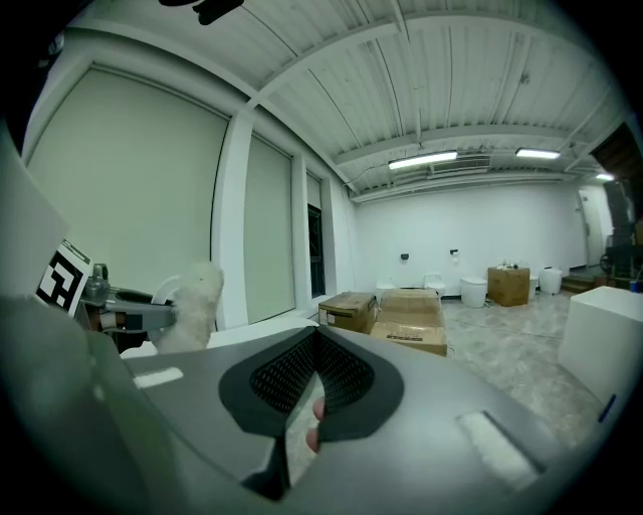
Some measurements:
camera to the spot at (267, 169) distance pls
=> about 5.4 ft
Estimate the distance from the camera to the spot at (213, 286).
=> about 0.6 ft
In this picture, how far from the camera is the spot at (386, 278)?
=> about 11.1 ft
